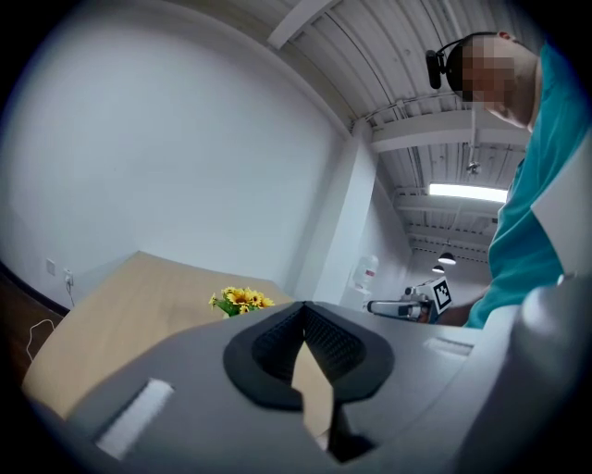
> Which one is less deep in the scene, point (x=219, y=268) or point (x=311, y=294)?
point (x=219, y=268)
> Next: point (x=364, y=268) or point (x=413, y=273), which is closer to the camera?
point (x=364, y=268)
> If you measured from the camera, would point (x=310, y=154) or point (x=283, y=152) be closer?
point (x=283, y=152)
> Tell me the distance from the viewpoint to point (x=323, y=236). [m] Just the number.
1.33
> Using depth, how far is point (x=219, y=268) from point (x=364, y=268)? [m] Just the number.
1.56
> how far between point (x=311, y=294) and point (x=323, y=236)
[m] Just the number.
0.56
